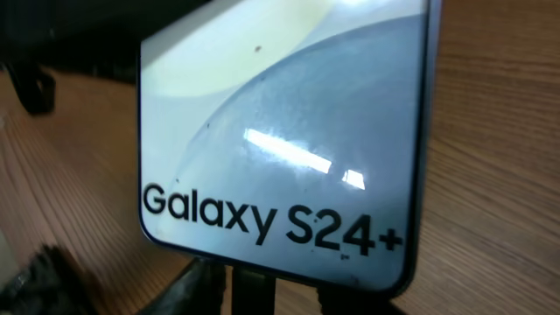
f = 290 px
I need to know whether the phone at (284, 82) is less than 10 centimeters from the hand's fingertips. yep
